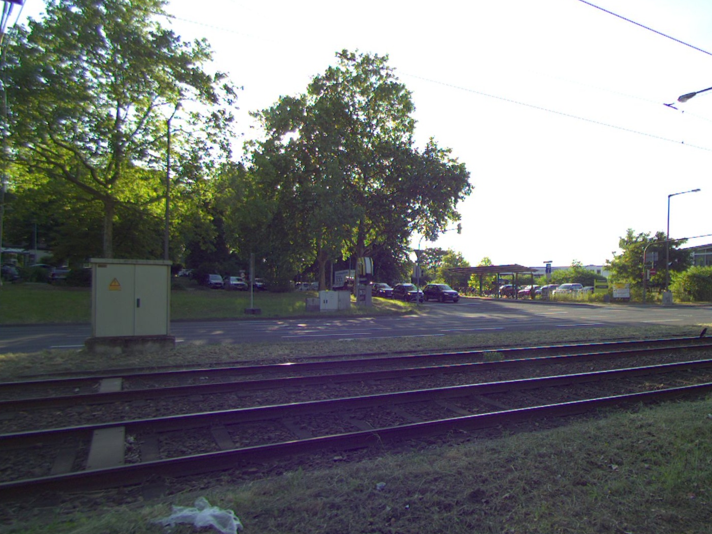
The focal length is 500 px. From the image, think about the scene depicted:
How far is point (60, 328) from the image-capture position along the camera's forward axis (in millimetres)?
18993

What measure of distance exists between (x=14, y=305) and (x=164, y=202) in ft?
27.2

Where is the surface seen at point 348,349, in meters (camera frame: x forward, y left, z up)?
(11.06, 0.14, -1.75)

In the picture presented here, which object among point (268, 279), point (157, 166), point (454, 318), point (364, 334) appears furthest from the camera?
point (268, 279)

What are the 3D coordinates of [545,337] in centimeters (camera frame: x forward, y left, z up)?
(1349, -532, -189)

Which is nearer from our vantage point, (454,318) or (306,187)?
(454,318)

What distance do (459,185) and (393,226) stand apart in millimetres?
7631

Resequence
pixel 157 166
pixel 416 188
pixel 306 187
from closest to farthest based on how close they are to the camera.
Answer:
pixel 157 166
pixel 306 187
pixel 416 188

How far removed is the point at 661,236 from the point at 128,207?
45151mm

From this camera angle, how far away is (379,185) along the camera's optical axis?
50877 mm

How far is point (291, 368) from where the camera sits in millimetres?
9580

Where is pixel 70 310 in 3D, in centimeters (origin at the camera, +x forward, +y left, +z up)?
(2563, 1370, -208)

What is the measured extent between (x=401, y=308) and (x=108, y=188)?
57.2 ft

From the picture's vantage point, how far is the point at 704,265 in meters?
50.6

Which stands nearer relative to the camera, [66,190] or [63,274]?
[66,190]

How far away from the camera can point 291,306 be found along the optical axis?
30.1 m

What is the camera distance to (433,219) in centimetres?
4410

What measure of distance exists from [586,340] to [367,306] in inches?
722

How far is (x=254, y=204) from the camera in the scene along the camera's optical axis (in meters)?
30.7

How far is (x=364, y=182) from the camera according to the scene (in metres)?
45.7

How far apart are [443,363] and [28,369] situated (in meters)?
7.38

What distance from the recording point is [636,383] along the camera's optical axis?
7.77m

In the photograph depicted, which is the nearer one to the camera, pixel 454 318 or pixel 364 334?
pixel 364 334
